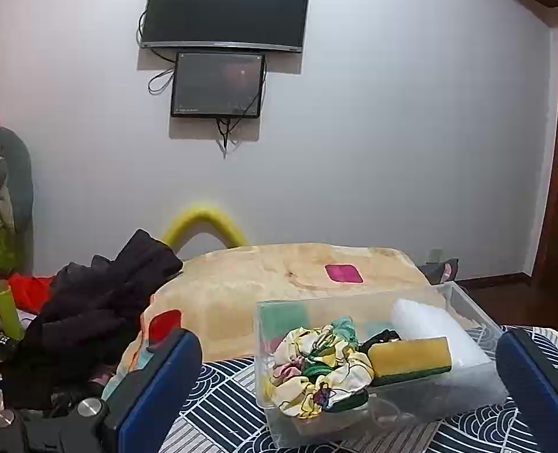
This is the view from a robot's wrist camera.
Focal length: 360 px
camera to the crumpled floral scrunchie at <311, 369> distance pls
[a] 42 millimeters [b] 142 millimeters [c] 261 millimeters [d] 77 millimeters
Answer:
c
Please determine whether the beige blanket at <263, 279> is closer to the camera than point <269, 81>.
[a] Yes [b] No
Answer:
a
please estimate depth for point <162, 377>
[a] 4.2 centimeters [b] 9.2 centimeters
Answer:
b
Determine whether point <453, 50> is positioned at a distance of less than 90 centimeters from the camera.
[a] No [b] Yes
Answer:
a
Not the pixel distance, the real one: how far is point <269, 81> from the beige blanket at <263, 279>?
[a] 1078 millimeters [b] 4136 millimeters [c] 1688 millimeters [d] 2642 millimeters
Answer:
a
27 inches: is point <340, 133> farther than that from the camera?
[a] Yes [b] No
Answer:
a
